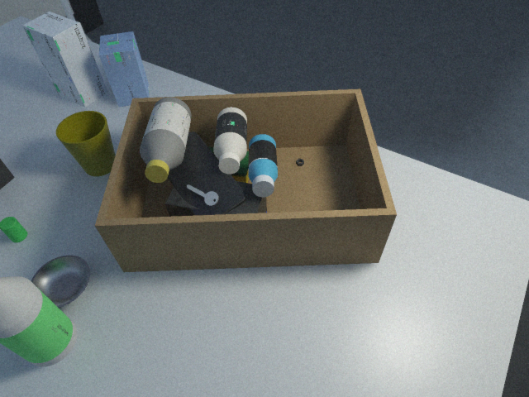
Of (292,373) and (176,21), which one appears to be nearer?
(292,373)

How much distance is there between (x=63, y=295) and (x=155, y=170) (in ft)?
0.753

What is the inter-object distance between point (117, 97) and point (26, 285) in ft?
1.609

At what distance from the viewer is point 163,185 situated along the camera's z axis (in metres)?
0.699

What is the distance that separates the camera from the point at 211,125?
704mm

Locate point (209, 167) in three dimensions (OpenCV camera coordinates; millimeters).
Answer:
(-82, -46, 599)

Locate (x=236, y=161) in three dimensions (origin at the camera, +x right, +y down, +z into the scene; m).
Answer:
(-0.040, -0.053, 0.574)

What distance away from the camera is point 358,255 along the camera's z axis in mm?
577

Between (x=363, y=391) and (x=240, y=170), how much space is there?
37.5 cm

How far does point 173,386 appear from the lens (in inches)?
19.45

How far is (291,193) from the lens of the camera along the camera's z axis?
68.0 centimetres

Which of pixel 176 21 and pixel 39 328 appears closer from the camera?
pixel 39 328

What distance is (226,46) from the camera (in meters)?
2.606

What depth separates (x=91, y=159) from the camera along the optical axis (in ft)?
2.231

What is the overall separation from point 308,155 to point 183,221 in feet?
1.033

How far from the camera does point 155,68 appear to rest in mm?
935

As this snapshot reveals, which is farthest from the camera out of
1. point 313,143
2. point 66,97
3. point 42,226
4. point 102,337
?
point 66,97
